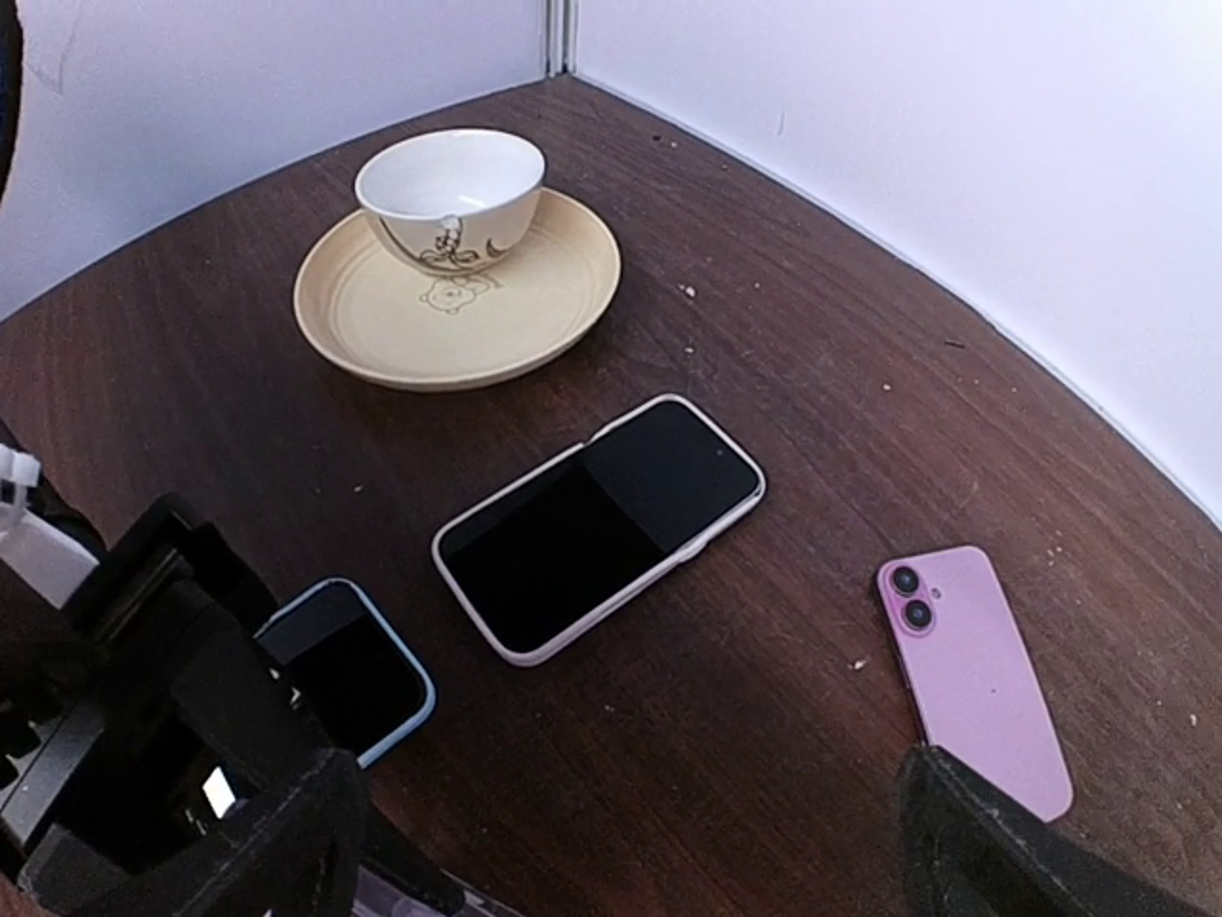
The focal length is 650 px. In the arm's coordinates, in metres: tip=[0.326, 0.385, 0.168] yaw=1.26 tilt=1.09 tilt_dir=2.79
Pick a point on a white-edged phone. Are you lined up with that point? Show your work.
White-edged phone: at (358, 677)
Going straight down, the gripper lands at: (601, 854)
Gap right in the image ≈ -0.100 m
Gap up in the image ≈ 0.065 m
Image right, in the arm's axes = (cos(yaw), sin(yaw)) = (cos(1.26), sin(1.26)) = (0.306, 0.952)
Image up, in the arm's axes = (-sin(yaw), cos(yaw)) = (-0.952, 0.306)
Move = gap right × image right + gap up × image up = -0.100 × (0.306, 0.952) + 0.065 × (-0.952, 0.306) = (-0.092, -0.075) m
New position = tip + move = (0.326, 0.385) + (-0.092, -0.075) = (0.234, 0.310) m
Distance to move = √((-0.092)² + (-0.075)²) = 0.119 m
Lined up (within 0.02 m)? 0.119 ≥ 0.02, so no
